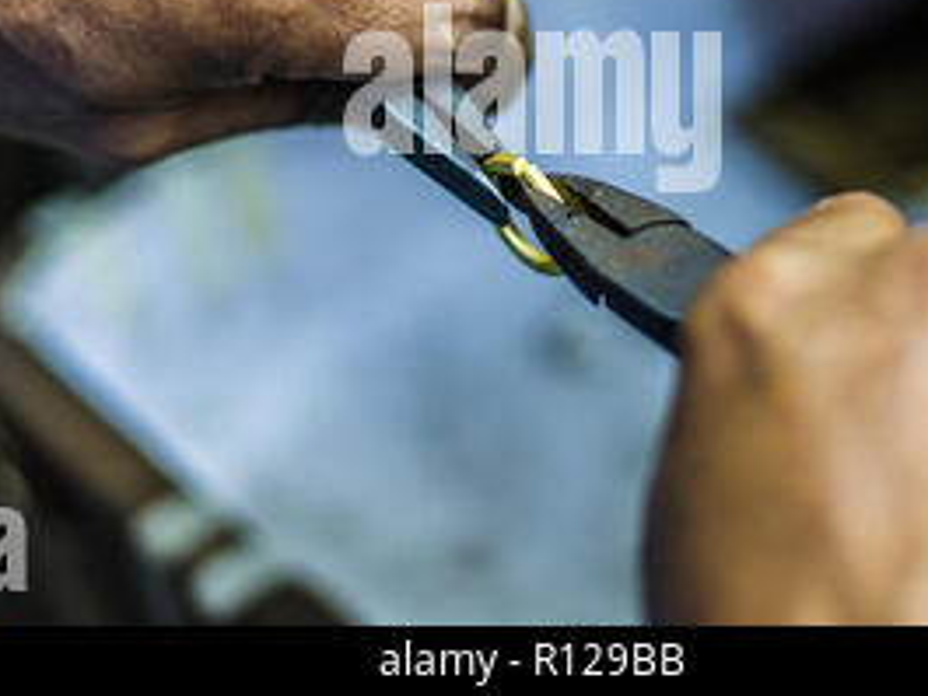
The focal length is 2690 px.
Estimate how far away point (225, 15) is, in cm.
46.3
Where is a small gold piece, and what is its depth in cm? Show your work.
Location: (537, 183)
Endpoints: (506, 152), (544, 274)
Apparent size = sqrt((544 - 506)^2 + (274 - 152)^2) = 128 px
Actual size: about 2.1 cm
Distance = focal length * actual size / apparent size = 2690 * 2.1 / 128 = 44.1 cm
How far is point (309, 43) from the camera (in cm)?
46.9
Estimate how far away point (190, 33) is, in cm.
46.6
